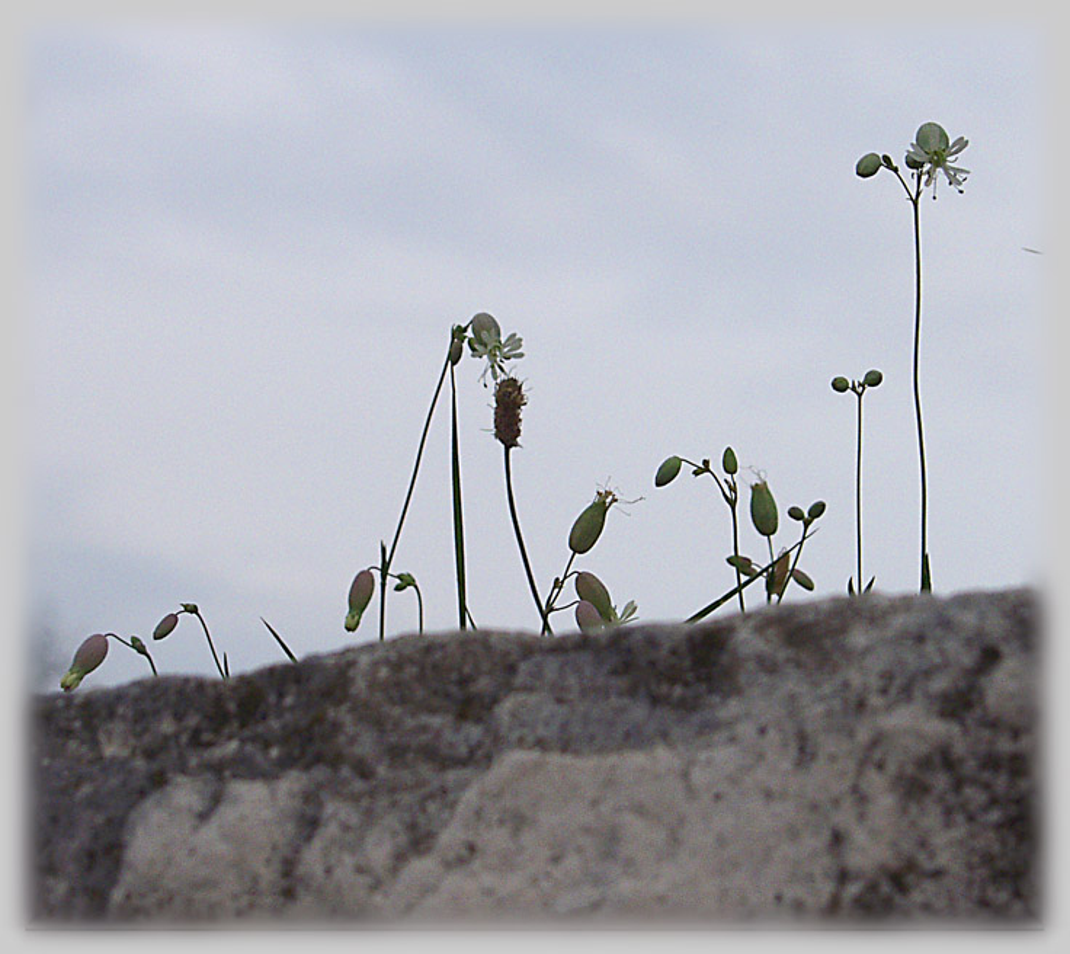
Camera distance of the wildflower at (936, 156)? (Unit: centimeters) Roughly is fine. Spell it out.
fifty-four centimetres
how wide is the wildflower at (936, 156), more than 3 centimetres? Write 1 for yes and 0 for no.
0
Next: overall length of the flower stem at (458, 506). (Unit: centimeters) Roughly is fine. Spell it out.
seven centimetres
Give an estimate of the overall length of the tall flowering stalk. (Unit: centimeters) Roughly is fine. Spell it out.
thirteen centimetres
What's the overall length of the thin stem at (915, 367)? (Unit: centimeters) Roughly is fine. Spell it out.
eleven centimetres
